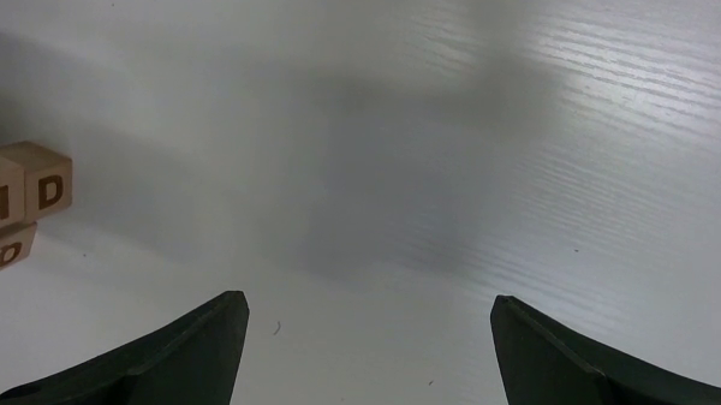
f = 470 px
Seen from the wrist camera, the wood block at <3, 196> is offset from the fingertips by 173 mm left.
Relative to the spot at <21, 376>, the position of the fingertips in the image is higher.
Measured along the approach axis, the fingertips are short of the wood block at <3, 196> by 82 mm.
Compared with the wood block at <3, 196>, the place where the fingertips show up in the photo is lower.
